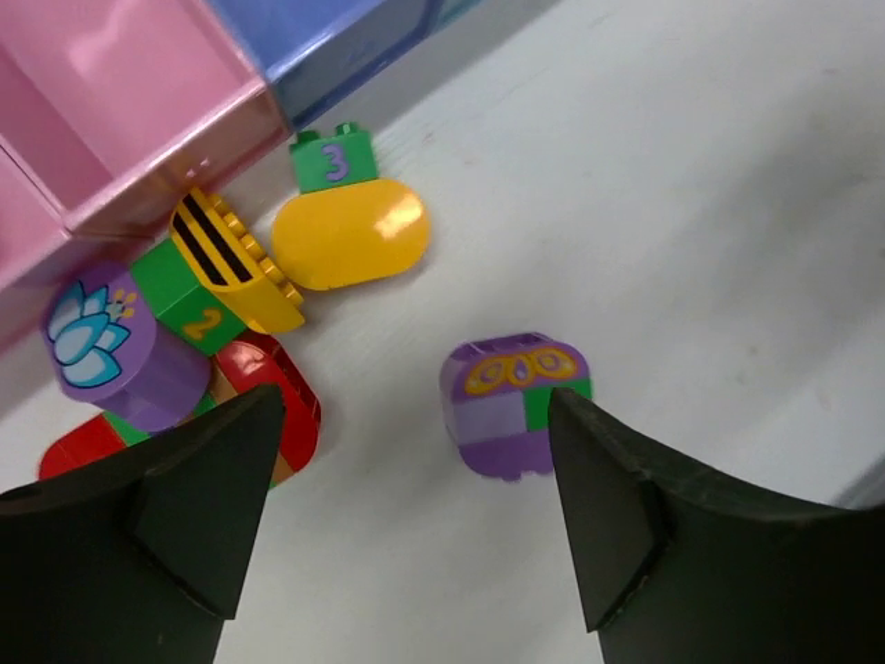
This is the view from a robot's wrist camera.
<question>How far in front of the end effector tip, along its axis, is the yellow block at (354, 234)?
A. 42 mm B. 87 mm</question>
<answer>B. 87 mm</answer>
<question>Which side would I find the green brick at (535, 397) on relative to my fingers, left or right?
A. right B. left</question>
<answer>A. right</answer>
<question>What lateral correction lines the TCP up with the green lego at (339, 159)?
A. right: 32 mm B. left: 32 mm</question>
<answer>B. left: 32 mm</answer>
<question>What's the forward offset of the purple lego at (118, 360) from the fingertips along the tool axis?
A. 78 mm B. 25 mm C. 45 mm D. 14 mm</question>
<answer>B. 25 mm</answer>
<question>Give the horizontal offset in the image from the fingertips to the purple lego at (118, 360).
A. right: 99 mm B. left: 99 mm</question>
<answer>B. left: 99 mm</answer>
<question>What is the remaining forward travel for the fingers to reach the green brick at (535, 397)?
A. 49 mm B. 307 mm C. 91 mm D. 167 mm</question>
<answer>A. 49 mm</answer>
